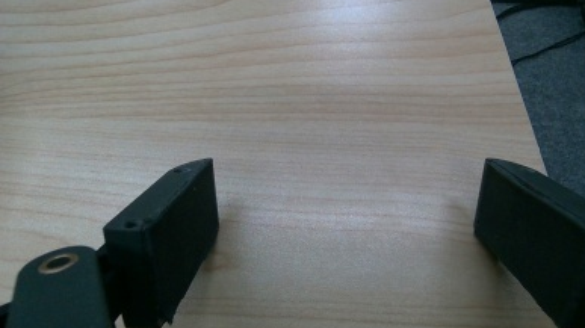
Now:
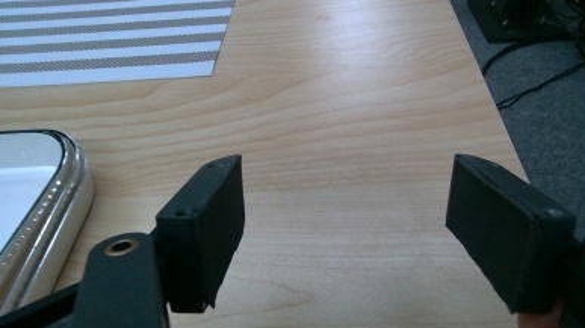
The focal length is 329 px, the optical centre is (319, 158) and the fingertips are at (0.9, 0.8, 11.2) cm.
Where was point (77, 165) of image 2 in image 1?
out of view
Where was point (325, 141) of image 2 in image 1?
[281, 64]
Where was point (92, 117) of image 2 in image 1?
out of view
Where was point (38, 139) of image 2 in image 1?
out of view
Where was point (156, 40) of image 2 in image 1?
out of view
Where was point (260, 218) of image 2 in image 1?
[179, 155]
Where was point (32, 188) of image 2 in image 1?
out of view
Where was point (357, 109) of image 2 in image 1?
[328, 28]
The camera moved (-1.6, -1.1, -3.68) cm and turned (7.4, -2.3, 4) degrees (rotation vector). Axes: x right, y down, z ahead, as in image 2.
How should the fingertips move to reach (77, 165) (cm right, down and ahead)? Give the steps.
Same point in image 1: out of view, so can't triangulate
Estimated depth ≈ 14.7 cm
Right of the camera = (x − centre x) × depth / focal length = (77 − 319) × 14.7 / 329 = -10.8 cm
Down from the camera = (y − centre y) × depth / focal length = (165 − 158) × 14.7 / 329 = 0.3 cm
From the fingertips = (right, down, depth) − fingertips = (-10.8, 0.3, 14.7) − (0.9, 0.8, 11.2) = (-11.7, -0.5, 3.5) cm
Between the fingers? no
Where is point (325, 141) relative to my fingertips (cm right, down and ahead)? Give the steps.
Same point in image 1: (281, 64)
Lens distortion: small
With the camera's turn undone = (281, 64) rotated by (-7.4, 2.3, -4) degrees = (290, 111)
Disparity in x = 290 − 325 = -35 px
Pixels from centre = 290 − 319 = -29 px
Depth = (focal length × move right − pixels from centre × move ahead) / disparity = (329 × (-1.6) − (-29) × (-3.68)) / (-35) = (-526.4 − 106.72) / (-35) = -633.12 / (-35) = 18.1 cm
Right of the camera = (x − centre x) × depth / focal length = (325 − 319) × 18.1 / 329 = 0.3 cm
Down from the camera = (y − centre y) × depth / focal length = (141 − 158) × 18.1 / 329 = -0.9 cm
From the fingertips = (right, down, depth) − fingertips = (0.3, -0.9, 18.1) − (0.9, 0.8, 11.2) = (-0.6, -1.7, 6.9) cm
Between the fingers? no
